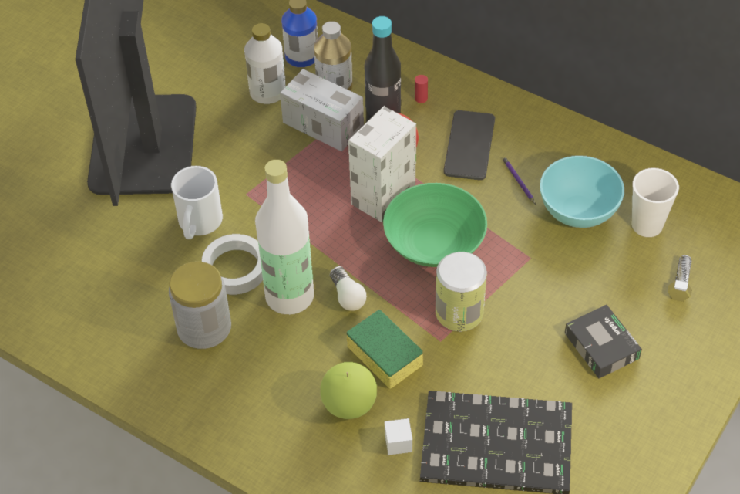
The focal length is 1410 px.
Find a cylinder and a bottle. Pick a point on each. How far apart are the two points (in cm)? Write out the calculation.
Cylinder: at (421, 89), depth ≈ 242.0 cm
Bottle: at (334, 56), depth ≈ 238.1 cm
Offset in the image plane ≈ 15.6 cm
Depth offset = 242.0 − 238.1 = 3.9 cm
Distance = √(offset in the image plane² + depth offset²) = √(15.6² + 3.9²) = 16.1 cm
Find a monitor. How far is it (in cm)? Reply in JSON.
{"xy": [109, 103], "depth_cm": 208.1}
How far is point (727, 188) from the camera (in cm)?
231.7
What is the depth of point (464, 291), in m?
2.069
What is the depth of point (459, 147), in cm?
237.2
